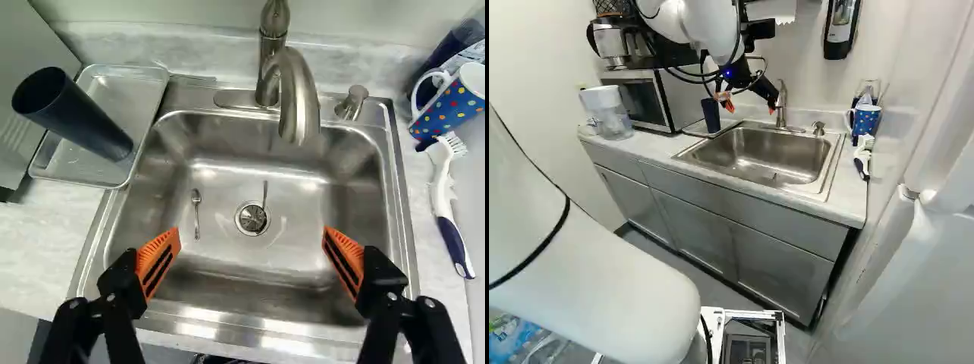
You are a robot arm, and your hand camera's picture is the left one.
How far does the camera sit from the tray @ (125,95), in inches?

18.2 in.

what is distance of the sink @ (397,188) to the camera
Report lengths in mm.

376 mm.

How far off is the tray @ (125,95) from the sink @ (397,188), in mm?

681 mm.

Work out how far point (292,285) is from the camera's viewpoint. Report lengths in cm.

49.8 cm.

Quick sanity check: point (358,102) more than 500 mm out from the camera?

No.

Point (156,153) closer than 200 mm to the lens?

No.

